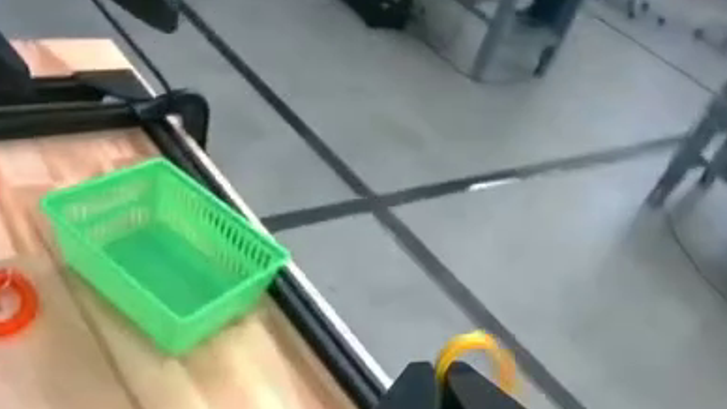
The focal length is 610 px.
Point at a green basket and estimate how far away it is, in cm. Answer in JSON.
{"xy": [167, 252], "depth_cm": 51.2}
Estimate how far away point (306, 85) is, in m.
2.663
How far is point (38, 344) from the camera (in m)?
0.414
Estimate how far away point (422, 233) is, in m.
2.128
